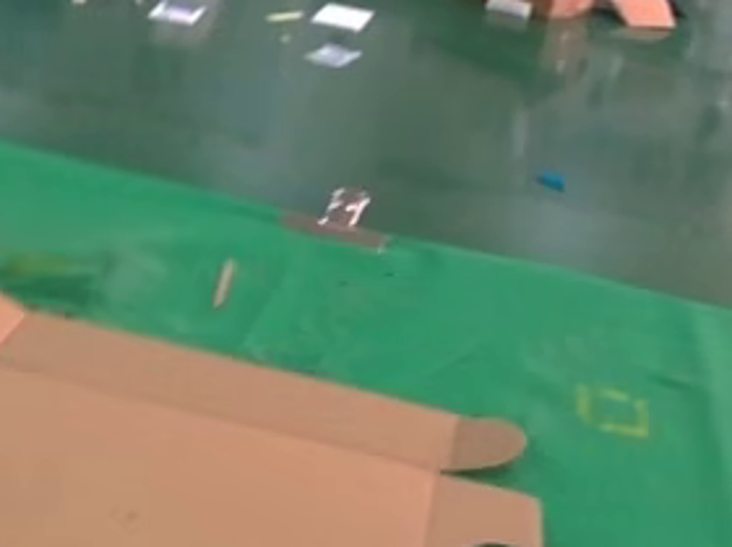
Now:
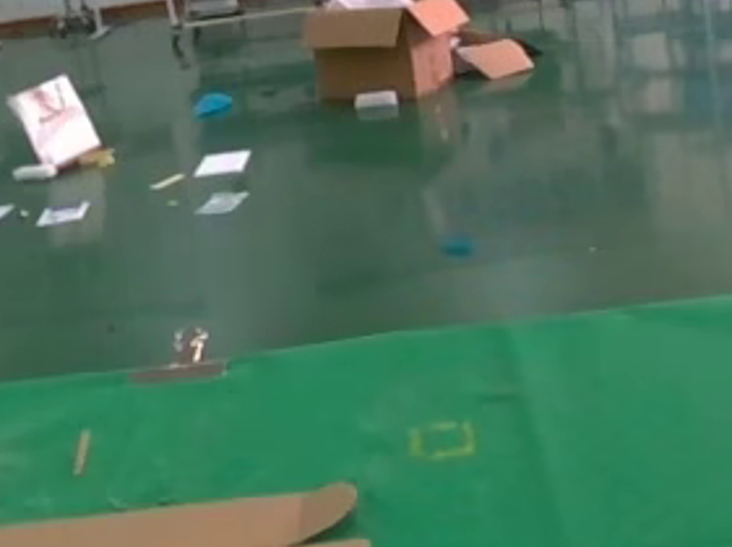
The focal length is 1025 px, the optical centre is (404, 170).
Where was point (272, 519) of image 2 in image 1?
[423, 433]
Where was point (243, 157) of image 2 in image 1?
[364, 18]
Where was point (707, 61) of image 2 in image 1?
out of view
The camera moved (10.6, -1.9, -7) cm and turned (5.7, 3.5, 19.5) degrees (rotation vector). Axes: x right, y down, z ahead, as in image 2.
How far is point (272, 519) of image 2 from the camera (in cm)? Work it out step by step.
Match in image 1: (423, 433)
Lens distortion: small
With the camera's turn undone = (423, 433) rotated by (-5.7, -3.5, -19.5) degrees = (468, 531)
Shift in x = 468 − 272 = 196 px
Pixels from centre = 468 − 404 = 64 px
Depth = (focal length × move right − pixels from centre × move ahead) ÷ shift = (1025 × 10.6 − 64 × (-7)) ÷ 196 = (10865 − (-448)) ÷ 196 = 11313 ÷ 196 = 57.7 cm
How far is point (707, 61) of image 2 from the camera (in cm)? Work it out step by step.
Match in image 1: out of view, so can't triangulate
Depth by eye ≈ 488.9 cm
